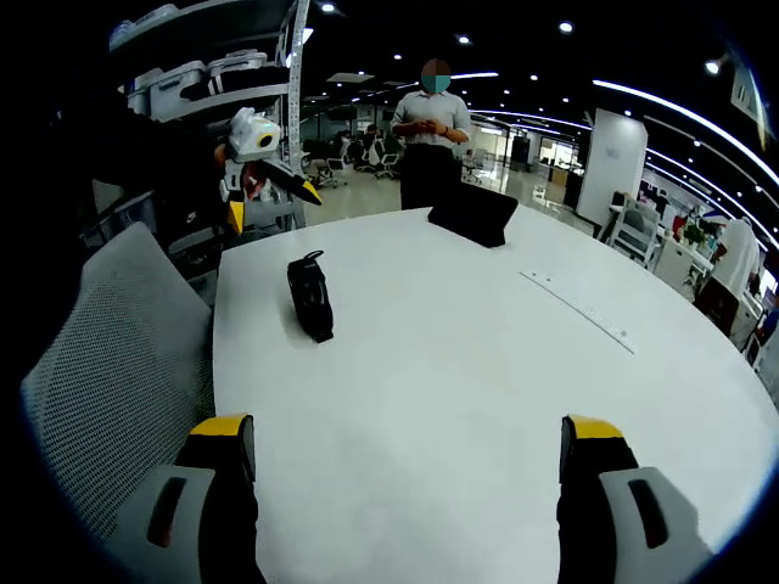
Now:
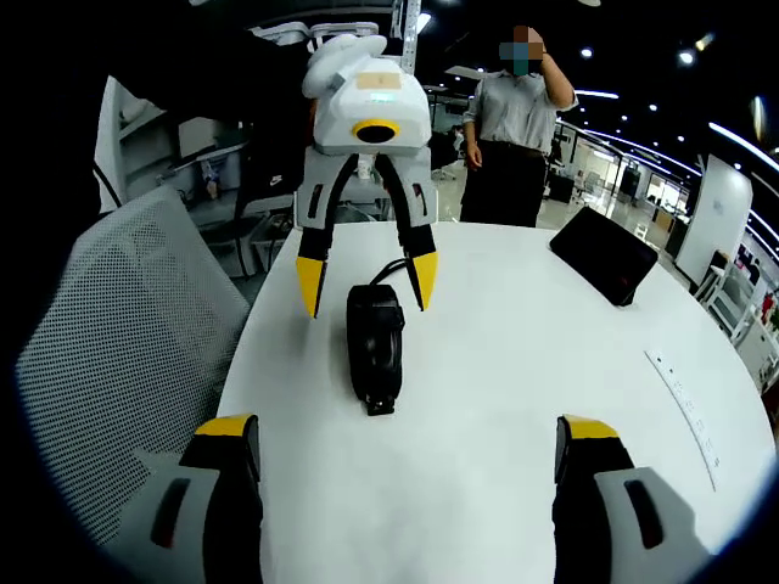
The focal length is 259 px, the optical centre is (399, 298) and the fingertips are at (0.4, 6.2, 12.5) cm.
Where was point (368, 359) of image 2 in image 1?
[307, 298]
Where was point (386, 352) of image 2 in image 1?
[318, 292]
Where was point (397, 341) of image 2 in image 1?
[323, 286]
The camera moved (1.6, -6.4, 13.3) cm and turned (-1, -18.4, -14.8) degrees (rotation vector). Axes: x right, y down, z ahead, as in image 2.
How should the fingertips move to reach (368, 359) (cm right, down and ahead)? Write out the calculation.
Match in image 1: (307, 298)
Lens distortion: small
Corrected for the turn = (307, 298) rotated by (1, 18.4, 14.8) degrees = (396, 282)
Shift in y = 282 - 359 = -77 px
Pixels from centre = 282 - 298 = -16 px
Depth = (focal length * move down - pixels from centre * move ahead) / shift = (259 * (-6.4) - (-16) * 13.3) / (-77) = (-1657.6 - (-212.8)) / (-77) = -1444.8 / (-77) = 18.8 cm
Right of the camera ≈ -2.3 cm
Down from the camera ≈ 4.6 cm
From the fingertips = (right, down, depth) - fingertips = (-2.3, 4.6, 18.8) - (0.4, 6.2, 12.5) = (-2.7, -1.6, 6.3) cm
Would closing now pinch that exact spot? no
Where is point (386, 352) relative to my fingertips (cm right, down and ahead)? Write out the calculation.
Match in image 1: (318, 292)
Lens distortion: small
Corrected for the turn = (318, 292) rotated by (1, 18.4, 14.8) degrees = (407, 279)
Shift in y = 279 - 352 = -73 px
Pixels from centre = 279 - 298 = -19 px
Depth = (focal length * move down - pixels from centre * move ahead) / shift = (259 * (-6.4) - (-19) * 13.3) / (-73) = (-1657.6 - (-252.7)) / (-73) = -1404.9 / (-73) = 19.2 cm
Right of the camera = (x - centre x) * depth / focal length = (386 - 399) * 19.2 / 259 = -1.0 cm
Down from the camera = (y - centre y) * depth / focal length = (352 - 298) * 19.2 / 259 = 4.0 cm
From the fingertips = (right, down, depth) - fingertips = (-1.0, 4.0, 19.2) - (0.4, 6.2, 12.5) = (-1.4, -2.2, 6.7) cm
Would closing now pinch that exact spot? no
